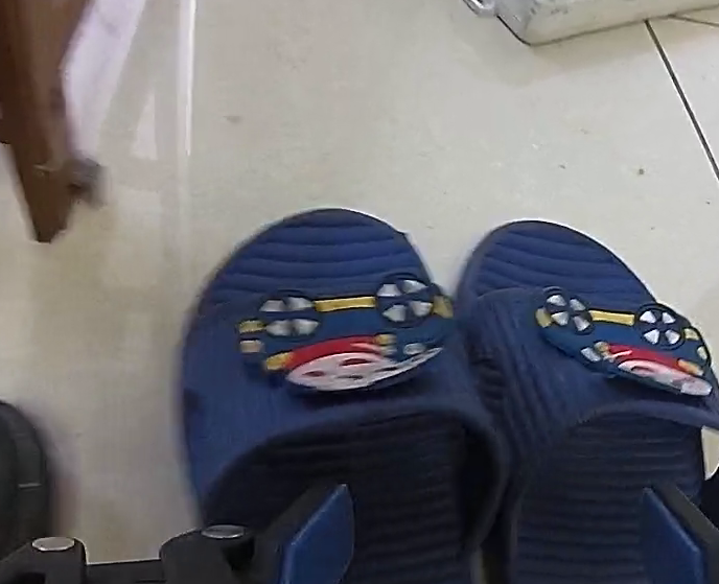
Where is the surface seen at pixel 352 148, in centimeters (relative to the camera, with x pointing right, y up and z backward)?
(-0.3, 5.4, -29.3)

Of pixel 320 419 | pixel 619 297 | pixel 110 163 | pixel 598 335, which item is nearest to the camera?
pixel 320 419

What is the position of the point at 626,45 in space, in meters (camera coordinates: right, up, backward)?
(0.131, 0.126, -0.362)

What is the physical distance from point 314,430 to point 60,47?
0.136 m

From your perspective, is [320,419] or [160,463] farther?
[160,463]

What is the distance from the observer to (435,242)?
0.277m

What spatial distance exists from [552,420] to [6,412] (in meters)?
0.145

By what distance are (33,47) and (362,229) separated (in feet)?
0.366

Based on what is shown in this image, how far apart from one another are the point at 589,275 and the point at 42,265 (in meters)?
0.181

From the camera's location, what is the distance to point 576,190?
0.302m

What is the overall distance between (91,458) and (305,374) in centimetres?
8.0

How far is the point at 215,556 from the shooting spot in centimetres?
9.2

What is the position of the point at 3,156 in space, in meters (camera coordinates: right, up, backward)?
(-0.134, 0.050, -0.265)

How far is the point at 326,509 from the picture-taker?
12.0 centimetres

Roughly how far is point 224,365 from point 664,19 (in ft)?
1.045

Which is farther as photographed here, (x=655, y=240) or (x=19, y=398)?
(x=655, y=240)

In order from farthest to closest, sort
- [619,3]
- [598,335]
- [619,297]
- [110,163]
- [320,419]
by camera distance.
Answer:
[619,3]
[110,163]
[619,297]
[598,335]
[320,419]

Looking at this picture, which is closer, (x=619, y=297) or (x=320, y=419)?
(x=320, y=419)

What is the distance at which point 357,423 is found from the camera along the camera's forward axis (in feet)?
0.575

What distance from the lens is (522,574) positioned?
191mm

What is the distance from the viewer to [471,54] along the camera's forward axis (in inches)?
13.17

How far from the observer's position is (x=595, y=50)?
0.354 m

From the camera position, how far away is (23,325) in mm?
234
